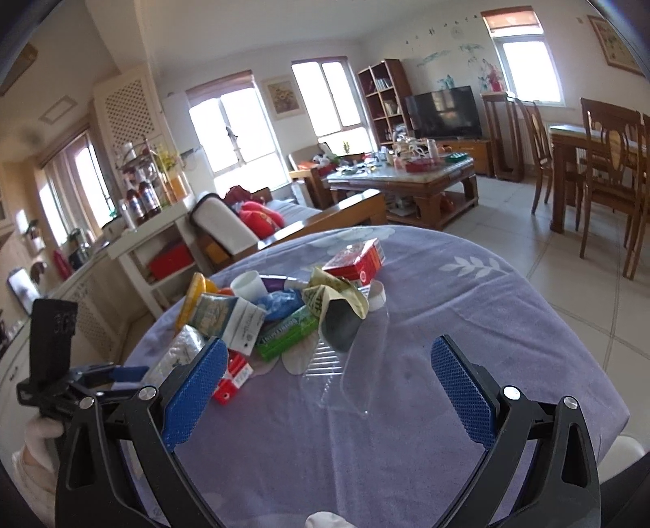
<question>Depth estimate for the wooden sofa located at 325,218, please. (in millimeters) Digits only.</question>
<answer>1050</answer>
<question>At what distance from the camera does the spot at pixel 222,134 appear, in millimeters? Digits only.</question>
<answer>2808</answer>
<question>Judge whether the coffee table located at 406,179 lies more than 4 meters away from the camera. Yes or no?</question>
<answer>no</answer>
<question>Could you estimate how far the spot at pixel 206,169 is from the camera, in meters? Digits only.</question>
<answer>2.84</answer>
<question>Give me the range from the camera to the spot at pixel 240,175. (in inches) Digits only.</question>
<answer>123</answer>
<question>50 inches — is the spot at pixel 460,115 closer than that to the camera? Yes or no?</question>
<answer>no</answer>
